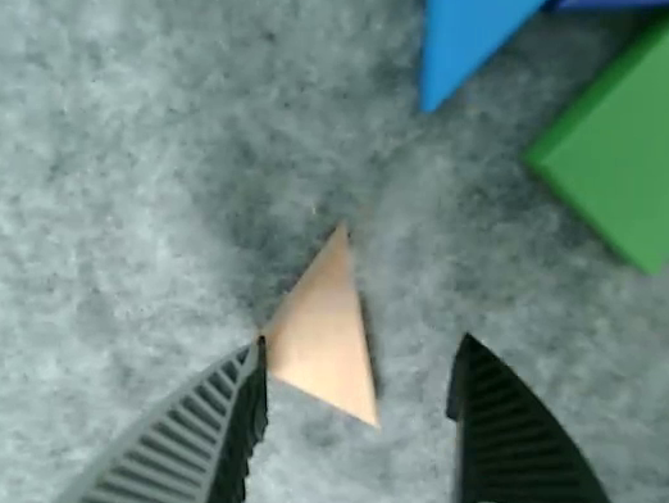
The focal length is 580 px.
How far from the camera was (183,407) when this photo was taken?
98 mm

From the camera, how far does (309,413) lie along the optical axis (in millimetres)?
135

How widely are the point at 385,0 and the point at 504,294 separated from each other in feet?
0.21

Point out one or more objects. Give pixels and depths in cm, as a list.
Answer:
- blue triangle [487,17]: 9.5 cm
- green square [647,140]: 10.4 cm
- small tan triangle [323,332]: 12.4 cm

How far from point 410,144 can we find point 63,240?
0.229 ft

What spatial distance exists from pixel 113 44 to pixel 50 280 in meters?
0.05

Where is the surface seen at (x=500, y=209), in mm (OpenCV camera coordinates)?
(33, -8, 117)

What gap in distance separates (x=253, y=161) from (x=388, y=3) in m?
0.04

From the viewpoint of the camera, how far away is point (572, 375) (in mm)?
134

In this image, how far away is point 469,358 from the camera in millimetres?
112

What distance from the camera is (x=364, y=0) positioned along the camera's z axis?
101 mm

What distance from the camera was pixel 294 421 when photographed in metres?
0.14

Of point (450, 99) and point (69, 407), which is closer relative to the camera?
point (450, 99)

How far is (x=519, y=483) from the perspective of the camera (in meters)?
0.08

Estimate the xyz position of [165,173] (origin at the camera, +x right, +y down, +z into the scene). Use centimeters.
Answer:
(-3.2, -1.5, 11.0)

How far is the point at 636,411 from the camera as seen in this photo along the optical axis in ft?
0.46

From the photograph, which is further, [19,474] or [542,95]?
[19,474]
